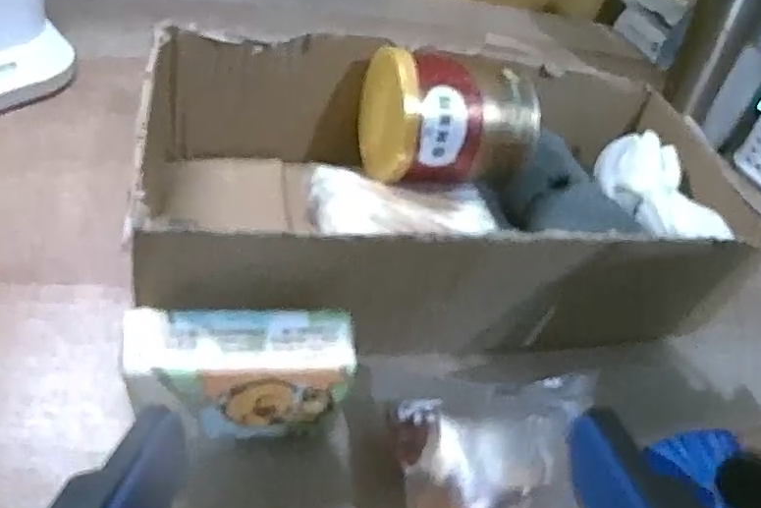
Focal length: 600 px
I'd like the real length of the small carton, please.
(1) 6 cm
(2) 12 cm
1
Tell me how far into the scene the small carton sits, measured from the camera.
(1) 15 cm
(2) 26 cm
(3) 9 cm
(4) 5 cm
1
